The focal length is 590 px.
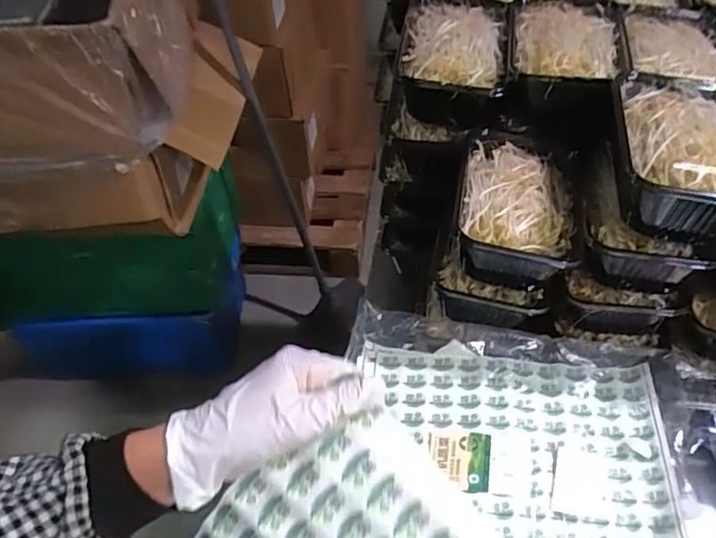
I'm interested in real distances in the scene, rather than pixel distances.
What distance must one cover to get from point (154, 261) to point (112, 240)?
0.100 metres

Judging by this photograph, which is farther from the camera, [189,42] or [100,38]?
[189,42]

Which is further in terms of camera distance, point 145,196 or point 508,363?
point 145,196

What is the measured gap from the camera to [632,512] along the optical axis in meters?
0.483

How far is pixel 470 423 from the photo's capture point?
1.806 ft

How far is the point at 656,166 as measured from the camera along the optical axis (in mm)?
477

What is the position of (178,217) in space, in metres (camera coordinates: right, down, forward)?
(-0.362, -0.103, 1.218)

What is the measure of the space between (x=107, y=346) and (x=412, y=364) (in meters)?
1.246

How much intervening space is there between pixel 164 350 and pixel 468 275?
1.260 meters

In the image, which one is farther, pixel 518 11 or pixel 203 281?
pixel 203 281

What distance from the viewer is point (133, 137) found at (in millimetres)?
1056

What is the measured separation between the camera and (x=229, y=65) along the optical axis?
132.7cm

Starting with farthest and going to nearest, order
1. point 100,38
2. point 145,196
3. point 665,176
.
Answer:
1. point 145,196
2. point 100,38
3. point 665,176

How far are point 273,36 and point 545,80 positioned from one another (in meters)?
1.150

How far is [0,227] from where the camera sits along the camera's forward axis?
3.767ft

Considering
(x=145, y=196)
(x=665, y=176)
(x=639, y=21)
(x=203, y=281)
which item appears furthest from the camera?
(x=203, y=281)

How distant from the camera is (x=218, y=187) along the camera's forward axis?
4.930ft

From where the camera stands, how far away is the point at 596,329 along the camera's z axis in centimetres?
59.8

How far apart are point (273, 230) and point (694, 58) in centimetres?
139.0

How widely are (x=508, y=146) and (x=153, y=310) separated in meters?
1.110

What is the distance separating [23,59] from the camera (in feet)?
3.176

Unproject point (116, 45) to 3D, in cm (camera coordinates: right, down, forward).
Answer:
(-38.1, -35.2, 97.0)

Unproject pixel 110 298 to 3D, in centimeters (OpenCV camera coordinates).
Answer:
(-59.9, 7.3, 146.0)
